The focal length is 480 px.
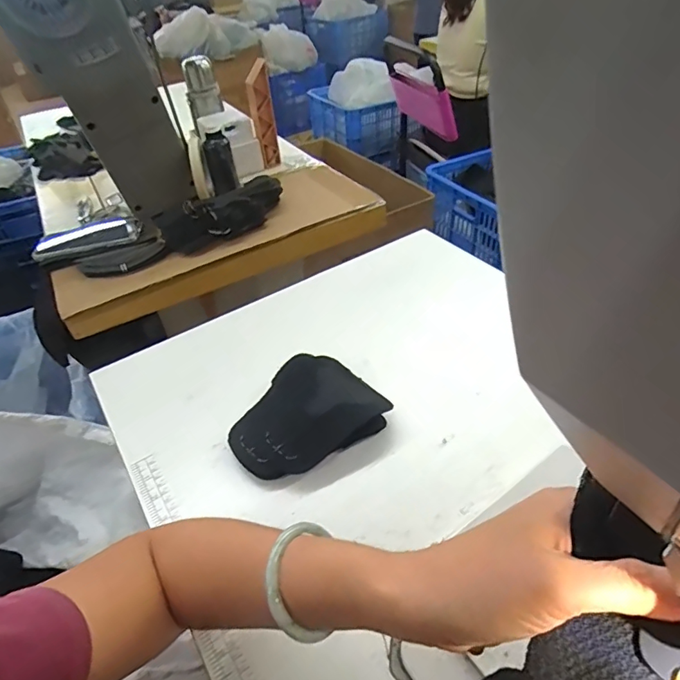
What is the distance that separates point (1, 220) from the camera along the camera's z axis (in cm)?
144.3

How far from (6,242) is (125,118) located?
1.059 metres

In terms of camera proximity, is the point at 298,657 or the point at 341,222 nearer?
the point at 298,657

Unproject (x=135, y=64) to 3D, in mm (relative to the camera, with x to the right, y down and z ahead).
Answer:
(-282, -379, 653)

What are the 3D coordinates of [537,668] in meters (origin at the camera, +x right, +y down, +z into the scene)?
(0.077, 0.128, 0.186)

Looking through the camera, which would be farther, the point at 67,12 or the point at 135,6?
the point at 135,6

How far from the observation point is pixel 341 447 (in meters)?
0.464

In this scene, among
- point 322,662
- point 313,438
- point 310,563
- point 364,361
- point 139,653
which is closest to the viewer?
point 310,563

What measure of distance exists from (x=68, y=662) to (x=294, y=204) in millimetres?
710

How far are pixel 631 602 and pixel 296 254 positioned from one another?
0.688 meters

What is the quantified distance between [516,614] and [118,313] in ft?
2.181

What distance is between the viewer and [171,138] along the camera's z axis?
79.1cm

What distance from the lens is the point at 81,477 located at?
692 mm

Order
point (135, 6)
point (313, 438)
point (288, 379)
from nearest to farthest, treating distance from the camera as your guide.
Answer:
point (313, 438) < point (288, 379) < point (135, 6)

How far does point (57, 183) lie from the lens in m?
1.018

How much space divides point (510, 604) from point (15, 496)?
0.755 m

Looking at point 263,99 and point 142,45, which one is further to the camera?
point 263,99

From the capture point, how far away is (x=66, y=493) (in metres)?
0.693

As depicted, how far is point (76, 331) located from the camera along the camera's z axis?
682mm

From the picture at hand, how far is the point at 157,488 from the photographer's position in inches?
17.84

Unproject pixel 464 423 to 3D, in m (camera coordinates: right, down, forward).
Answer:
(0.127, 0.085, 0.485)

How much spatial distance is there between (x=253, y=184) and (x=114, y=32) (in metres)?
0.265

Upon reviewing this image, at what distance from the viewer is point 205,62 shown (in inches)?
34.94
